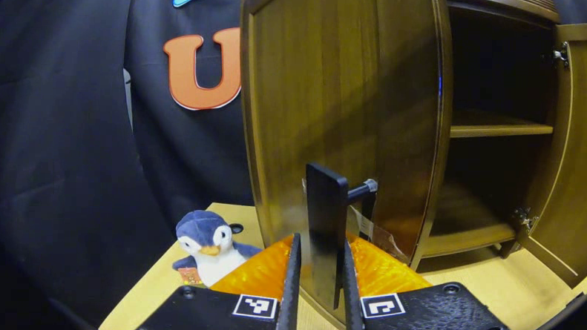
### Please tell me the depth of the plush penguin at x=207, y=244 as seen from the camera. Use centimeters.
Its depth is about 35.2 cm.

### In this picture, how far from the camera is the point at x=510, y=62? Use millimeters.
Approximately 310 mm.

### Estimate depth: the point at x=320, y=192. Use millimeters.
122 mm, roughly.

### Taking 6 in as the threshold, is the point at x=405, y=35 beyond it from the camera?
No.

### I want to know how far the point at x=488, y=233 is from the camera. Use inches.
14.5 in from the camera.

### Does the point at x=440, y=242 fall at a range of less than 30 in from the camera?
Yes.

